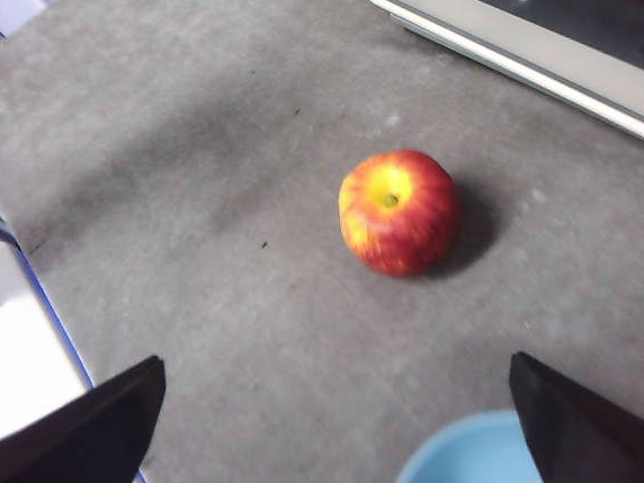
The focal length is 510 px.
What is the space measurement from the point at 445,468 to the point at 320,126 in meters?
0.270

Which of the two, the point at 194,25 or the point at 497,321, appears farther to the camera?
the point at 194,25

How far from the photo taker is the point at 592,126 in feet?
1.088

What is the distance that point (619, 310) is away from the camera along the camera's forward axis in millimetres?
276

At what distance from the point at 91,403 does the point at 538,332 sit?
0.251 m

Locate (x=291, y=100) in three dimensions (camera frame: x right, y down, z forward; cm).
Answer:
(-2.6, -11.9, 43.2)

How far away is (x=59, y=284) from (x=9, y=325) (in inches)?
1.98

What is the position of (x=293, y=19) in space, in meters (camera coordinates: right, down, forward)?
(-0.027, -0.208, 0.481)

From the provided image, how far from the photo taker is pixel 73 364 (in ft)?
1.240

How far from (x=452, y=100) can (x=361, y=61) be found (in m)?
0.092

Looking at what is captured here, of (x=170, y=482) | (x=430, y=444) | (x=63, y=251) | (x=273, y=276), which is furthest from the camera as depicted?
(x=63, y=251)

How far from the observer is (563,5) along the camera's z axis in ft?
0.898

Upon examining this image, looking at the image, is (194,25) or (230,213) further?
(194,25)

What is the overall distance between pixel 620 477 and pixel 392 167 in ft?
0.743

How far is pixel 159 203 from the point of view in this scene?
424mm

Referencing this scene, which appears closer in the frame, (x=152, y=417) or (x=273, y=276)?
(x=152, y=417)

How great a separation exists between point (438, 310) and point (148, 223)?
0.246 m

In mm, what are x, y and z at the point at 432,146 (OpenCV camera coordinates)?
(80, -68, 365)

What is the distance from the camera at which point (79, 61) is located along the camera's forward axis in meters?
0.560

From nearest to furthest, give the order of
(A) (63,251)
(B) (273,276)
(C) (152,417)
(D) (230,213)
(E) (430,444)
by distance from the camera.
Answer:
(C) (152,417) → (E) (430,444) → (B) (273,276) → (D) (230,213) → (A) (63,251)

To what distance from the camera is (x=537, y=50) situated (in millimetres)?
313

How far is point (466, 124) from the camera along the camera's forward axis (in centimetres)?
36.5

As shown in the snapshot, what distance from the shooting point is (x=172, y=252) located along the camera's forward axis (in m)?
0.395
